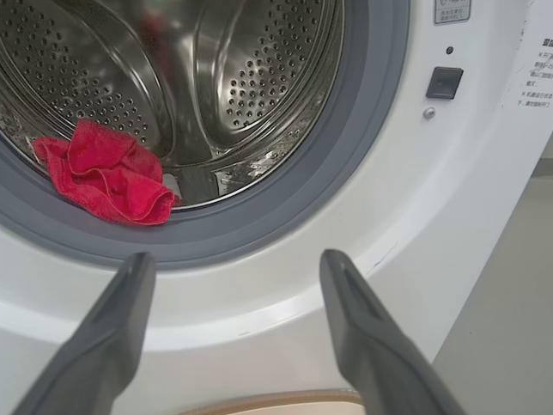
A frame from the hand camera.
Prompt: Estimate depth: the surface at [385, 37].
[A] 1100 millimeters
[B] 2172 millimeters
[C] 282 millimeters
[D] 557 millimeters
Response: [C]

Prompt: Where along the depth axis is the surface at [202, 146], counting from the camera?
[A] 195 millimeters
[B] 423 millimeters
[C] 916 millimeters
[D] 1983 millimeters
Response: [B]

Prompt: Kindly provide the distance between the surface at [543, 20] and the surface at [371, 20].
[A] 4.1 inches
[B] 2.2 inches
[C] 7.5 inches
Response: [A]

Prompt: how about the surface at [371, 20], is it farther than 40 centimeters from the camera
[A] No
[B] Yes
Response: [A]

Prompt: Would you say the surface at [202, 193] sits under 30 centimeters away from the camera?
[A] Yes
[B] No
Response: [B]

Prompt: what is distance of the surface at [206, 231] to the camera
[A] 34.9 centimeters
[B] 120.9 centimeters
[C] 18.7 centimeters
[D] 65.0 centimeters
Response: [A]

